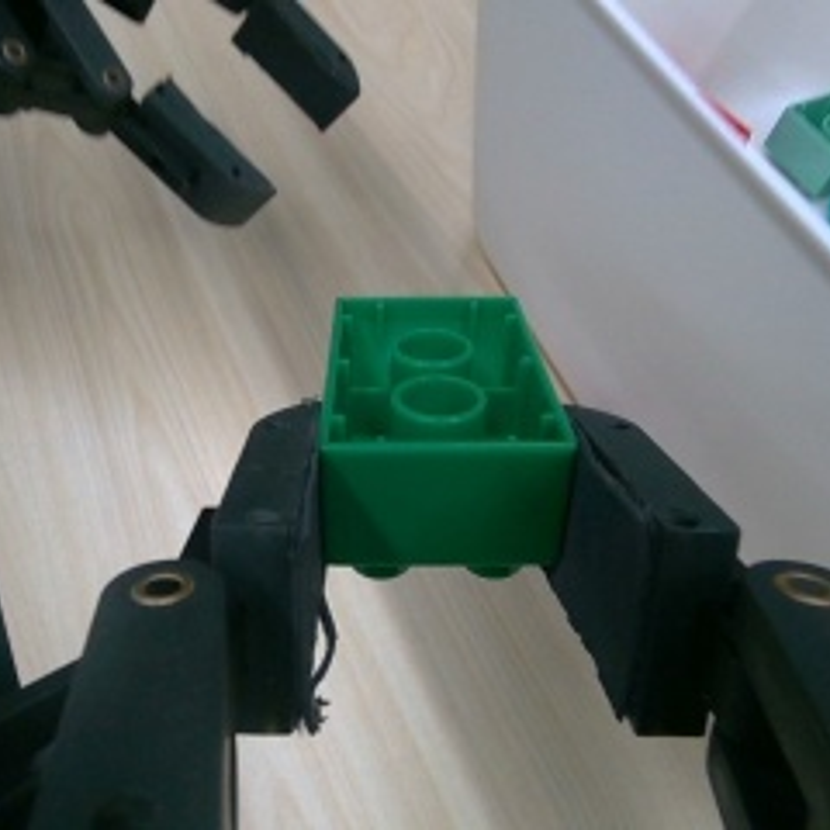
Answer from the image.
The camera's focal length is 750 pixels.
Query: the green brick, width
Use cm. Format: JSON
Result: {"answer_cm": 3.1}
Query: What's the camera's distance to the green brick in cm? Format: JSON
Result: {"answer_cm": 9.3}
